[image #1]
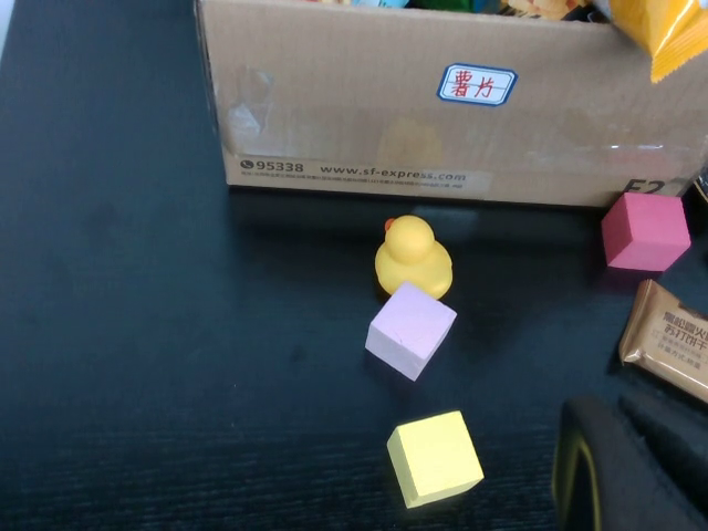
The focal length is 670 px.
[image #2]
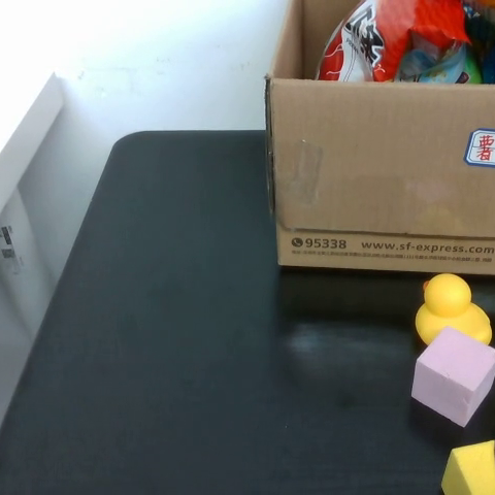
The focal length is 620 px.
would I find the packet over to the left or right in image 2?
right

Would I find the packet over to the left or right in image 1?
right

